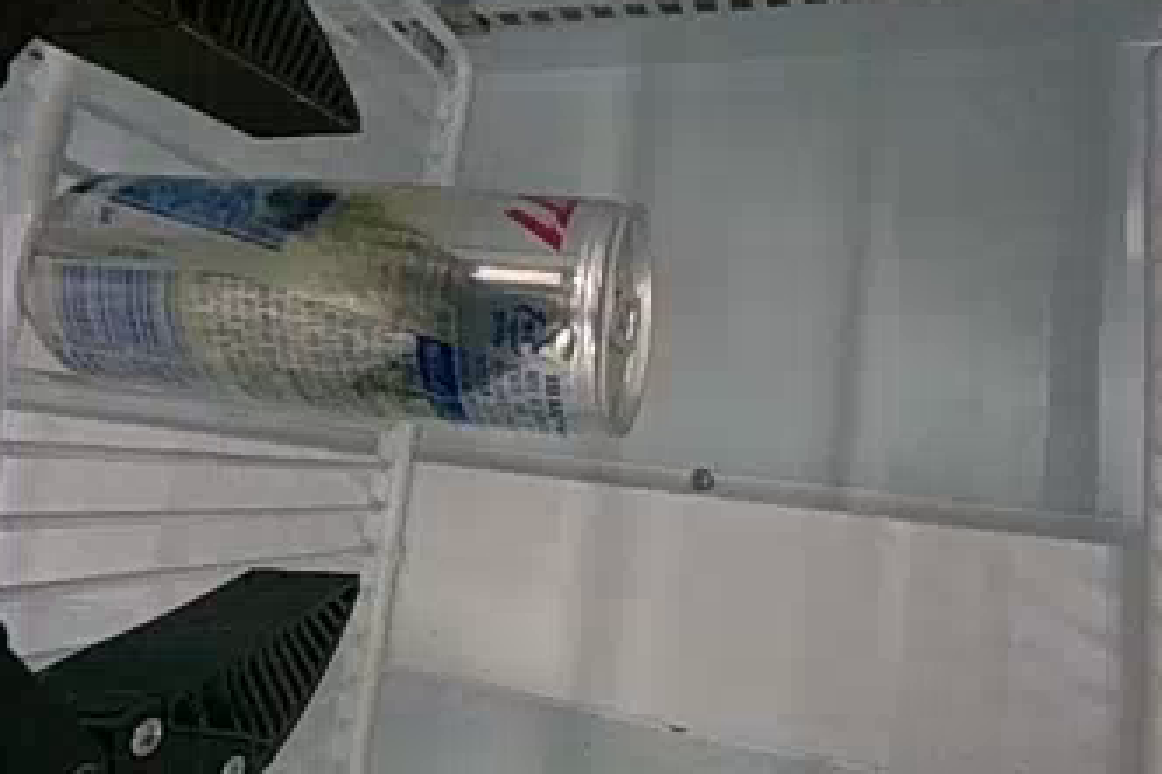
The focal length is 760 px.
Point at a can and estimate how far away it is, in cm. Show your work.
Pixel: (334, 309)
Endpoints: (330, 407), (345, 183)
Apparent size = sqrt((345 - 330)**2 + (407 - 183)**2) = 225 px
Real size ~ 4.7 cm
Distance = focal length * real size / apparent size = 760 * 4.7 / 225 = 15.9 cm
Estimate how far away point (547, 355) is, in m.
0.146
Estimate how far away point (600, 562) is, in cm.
29.5
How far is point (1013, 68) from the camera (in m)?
0.291
